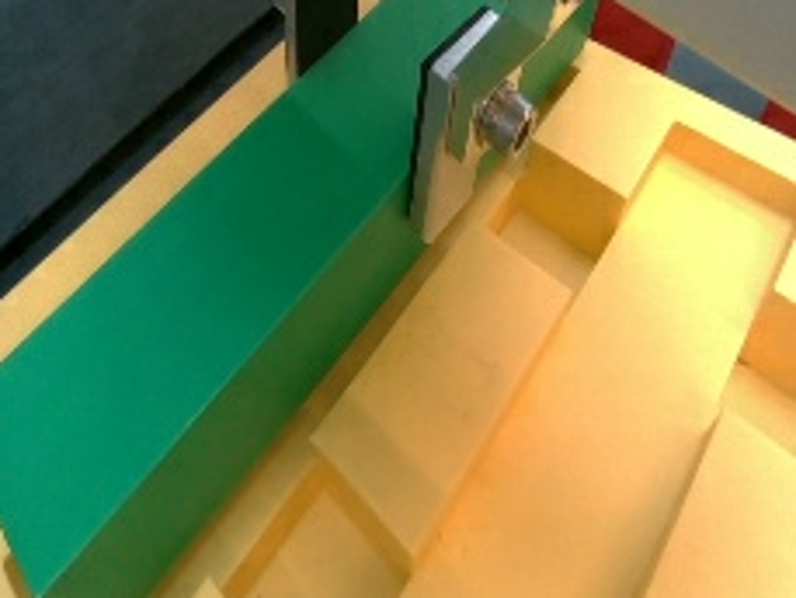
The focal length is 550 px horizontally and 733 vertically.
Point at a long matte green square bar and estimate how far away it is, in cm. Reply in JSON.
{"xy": [116, 432], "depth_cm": 9.9}
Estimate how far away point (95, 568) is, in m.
0.097
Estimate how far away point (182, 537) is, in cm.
12.2
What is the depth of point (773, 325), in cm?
14.7
